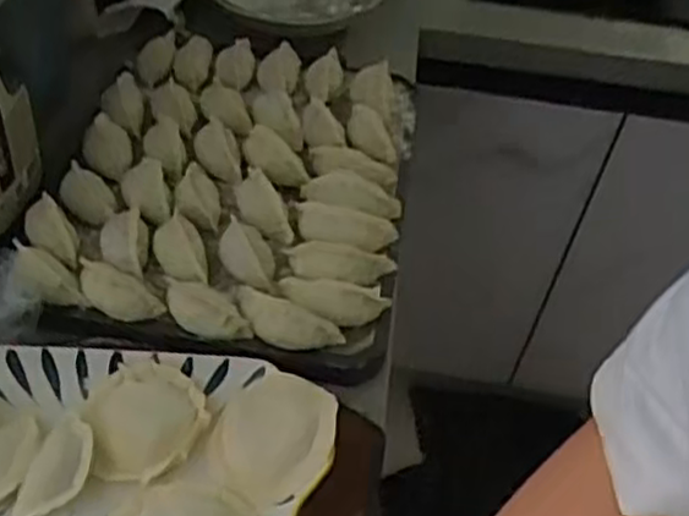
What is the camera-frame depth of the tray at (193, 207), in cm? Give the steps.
Edge pixels: (23, 219), (396, 279)
Real span across the line of sight ≈ 32.7 cm
Apparent span = √((396 - 23)² + (279 - 219)²) = 378 px
Focal length ≈ 880 px
Depth = focal length · real span / apparent span = 880 · 32.7 / 378 = 76.1 cm
